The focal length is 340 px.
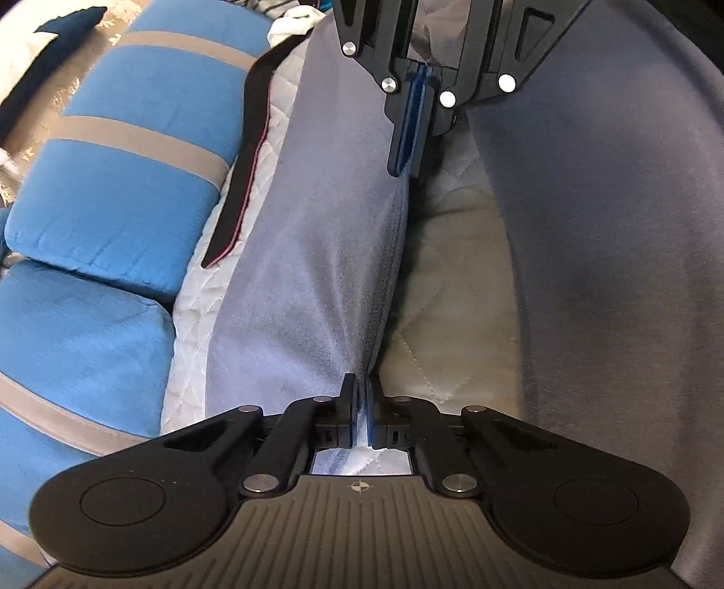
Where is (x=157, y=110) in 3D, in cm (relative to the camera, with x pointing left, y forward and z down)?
(29.6, 36.8, -28.8)

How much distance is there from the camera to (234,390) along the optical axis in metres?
0.233

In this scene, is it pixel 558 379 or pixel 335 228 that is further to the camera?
pixel 335 228

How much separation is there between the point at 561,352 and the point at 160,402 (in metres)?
0.425

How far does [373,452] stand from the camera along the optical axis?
15.5cm

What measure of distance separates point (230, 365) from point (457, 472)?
0.703 ft

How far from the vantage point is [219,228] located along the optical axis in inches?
14.58

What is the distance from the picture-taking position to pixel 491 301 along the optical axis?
141mm

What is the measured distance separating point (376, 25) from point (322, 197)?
13.3 centimetres

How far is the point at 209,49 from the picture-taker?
406 mm

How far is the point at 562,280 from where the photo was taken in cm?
12.5

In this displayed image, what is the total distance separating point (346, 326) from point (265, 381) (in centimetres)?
7.4

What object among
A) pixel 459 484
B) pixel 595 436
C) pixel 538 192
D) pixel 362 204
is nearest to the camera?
pixel 459 484

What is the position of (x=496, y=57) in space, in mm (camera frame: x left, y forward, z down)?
(-55, 100, -100)

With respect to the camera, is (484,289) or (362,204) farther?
(362,204)

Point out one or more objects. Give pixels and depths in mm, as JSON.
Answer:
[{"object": "lavender-grey fleece garment", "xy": [316, 253], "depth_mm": 217}, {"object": "white quilted cover", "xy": [453, 253], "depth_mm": 161}]

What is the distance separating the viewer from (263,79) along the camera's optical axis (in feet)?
1.370

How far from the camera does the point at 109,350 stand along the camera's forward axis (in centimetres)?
32.5
